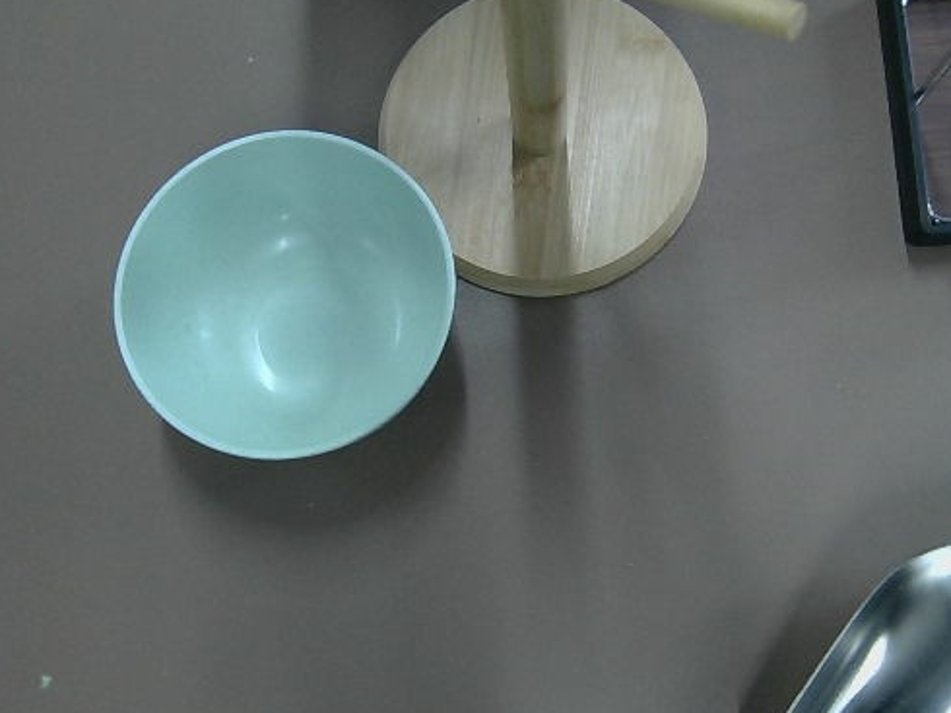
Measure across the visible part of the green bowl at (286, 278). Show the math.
True size: about 13.4 cm
Edges: (115, 294), (453, 294)
Size in the image = 453 - 115 = 338 px
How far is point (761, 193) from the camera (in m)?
0.414
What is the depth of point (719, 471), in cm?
39.1
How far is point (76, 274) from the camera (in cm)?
41.8
